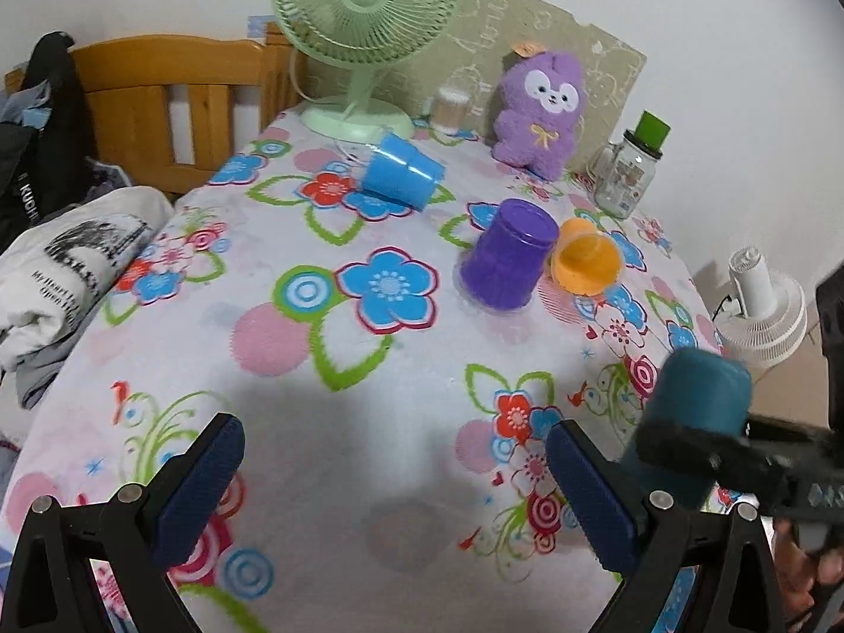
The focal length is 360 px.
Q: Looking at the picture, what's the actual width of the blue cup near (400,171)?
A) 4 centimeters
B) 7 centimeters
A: B
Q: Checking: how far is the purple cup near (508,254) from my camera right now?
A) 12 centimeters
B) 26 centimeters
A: B
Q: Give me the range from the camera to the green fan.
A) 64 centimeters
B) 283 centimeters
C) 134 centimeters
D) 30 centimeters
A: D
